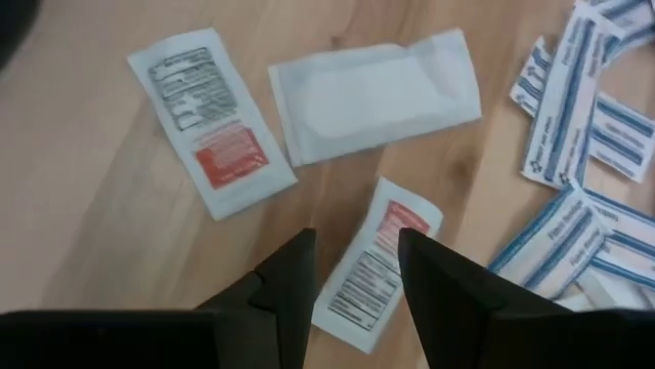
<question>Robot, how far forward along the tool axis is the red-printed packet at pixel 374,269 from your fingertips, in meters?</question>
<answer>0.013m.</answer>
